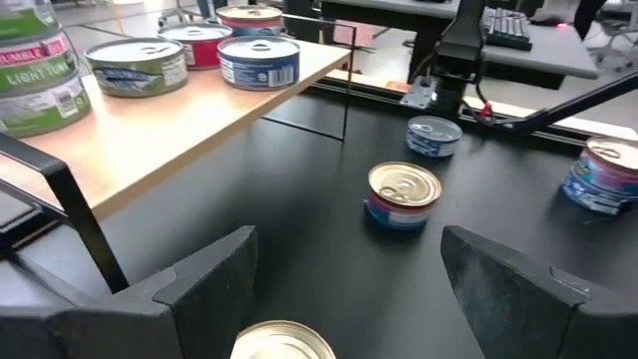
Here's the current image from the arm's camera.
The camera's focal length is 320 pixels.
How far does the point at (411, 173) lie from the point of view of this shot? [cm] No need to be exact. 41 cm
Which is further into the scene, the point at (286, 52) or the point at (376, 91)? the point at (376, 91)
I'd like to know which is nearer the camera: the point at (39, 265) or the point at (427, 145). the point at (39, 265)
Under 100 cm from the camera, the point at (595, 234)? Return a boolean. true
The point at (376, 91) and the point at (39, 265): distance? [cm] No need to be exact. 62 cm
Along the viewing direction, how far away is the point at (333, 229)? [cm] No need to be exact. 38 cm
